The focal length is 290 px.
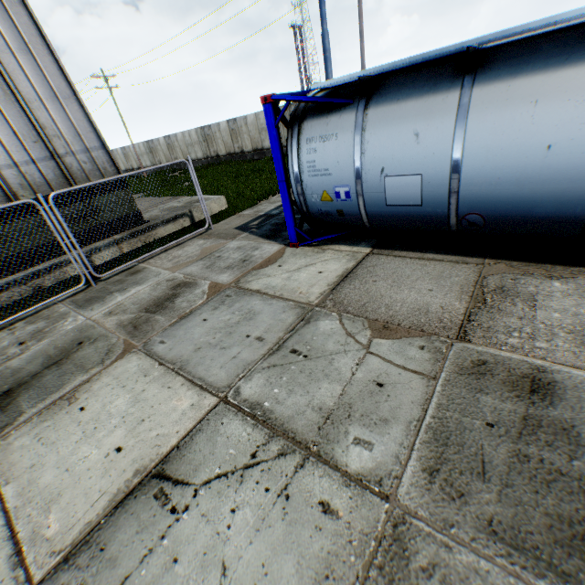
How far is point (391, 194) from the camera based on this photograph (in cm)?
496

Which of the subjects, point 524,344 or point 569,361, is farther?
point 524,344

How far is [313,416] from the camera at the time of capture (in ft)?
9.62

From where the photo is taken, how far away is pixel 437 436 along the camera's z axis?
8.34 ft

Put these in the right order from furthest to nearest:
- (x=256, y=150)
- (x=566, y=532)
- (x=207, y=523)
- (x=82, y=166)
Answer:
1. (x=256, y=150)
2. (x=82, y=166)
3. (x=207, y=523)
4. (x=566, y=532)

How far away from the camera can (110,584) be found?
6.82 ft

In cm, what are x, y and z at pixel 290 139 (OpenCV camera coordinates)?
(-4, -297, 568)

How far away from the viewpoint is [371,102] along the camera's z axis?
15.4ft

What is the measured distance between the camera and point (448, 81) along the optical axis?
159 inches

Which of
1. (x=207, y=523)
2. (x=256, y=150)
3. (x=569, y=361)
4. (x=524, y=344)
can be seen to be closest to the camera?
(x=207, y=523)

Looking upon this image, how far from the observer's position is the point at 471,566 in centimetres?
182

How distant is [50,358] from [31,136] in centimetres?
678

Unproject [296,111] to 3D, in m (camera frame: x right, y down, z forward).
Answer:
(0.08, -3.48, 5.61)

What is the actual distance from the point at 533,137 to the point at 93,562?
6.12 metres

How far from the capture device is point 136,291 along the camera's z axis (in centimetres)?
641

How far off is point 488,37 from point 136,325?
6.43 metres

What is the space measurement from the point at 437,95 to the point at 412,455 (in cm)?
457

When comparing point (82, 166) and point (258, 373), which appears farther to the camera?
point (82, 166)

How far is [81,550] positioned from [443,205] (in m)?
5.76

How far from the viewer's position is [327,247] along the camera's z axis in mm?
6527

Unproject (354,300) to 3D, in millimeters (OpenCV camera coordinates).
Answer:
(961, 121, 4555)

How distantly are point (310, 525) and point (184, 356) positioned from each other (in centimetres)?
272

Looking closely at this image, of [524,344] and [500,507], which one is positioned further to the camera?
[524,344]
